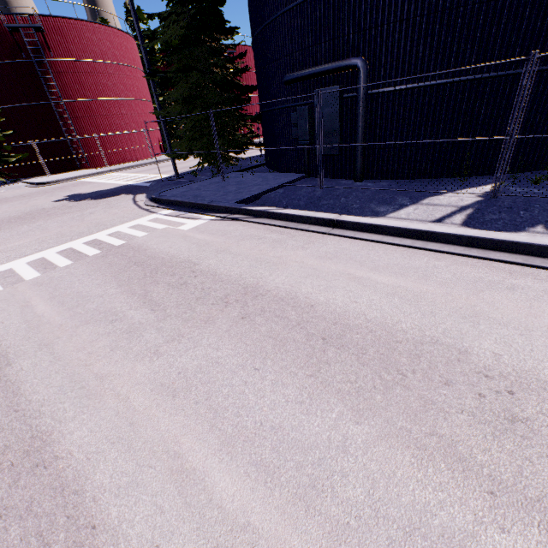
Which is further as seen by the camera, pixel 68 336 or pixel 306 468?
pixel 68 336

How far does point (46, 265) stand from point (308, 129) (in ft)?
33.5

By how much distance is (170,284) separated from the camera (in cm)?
539

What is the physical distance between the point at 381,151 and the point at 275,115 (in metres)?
5.84

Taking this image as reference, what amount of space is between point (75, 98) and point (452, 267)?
3486cm

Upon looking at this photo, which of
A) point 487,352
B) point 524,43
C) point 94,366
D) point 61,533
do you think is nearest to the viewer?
point 61,533

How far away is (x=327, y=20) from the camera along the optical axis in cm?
944

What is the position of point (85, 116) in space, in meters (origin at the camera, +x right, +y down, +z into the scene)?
(-18.59, -15.47, 26.98)

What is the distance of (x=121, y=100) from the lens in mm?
28953

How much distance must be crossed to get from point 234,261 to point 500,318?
462cm

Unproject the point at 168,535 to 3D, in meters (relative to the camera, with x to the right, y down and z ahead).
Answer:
(-0.79, 1.95, 2.04)

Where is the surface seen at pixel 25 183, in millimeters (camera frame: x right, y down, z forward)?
(-21220, -7706, 23375)

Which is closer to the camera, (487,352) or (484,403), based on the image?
(484,403)

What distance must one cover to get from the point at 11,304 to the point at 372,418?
22.1 feet

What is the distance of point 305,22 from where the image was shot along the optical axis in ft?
32.8

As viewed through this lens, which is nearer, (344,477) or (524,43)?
(344,477)

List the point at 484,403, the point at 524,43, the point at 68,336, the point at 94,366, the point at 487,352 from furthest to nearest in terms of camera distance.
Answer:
the point at 524,43 → the point at 68,336 → the point at 94,366 → the point at 487,352 → the point at 484,403

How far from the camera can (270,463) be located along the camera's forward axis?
239cm

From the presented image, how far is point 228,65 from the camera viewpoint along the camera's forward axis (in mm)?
14109

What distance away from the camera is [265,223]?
7848 millimetres

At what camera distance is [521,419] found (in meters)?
2.49

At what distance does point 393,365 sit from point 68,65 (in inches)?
1418

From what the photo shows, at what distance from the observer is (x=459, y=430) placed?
97.2 inches
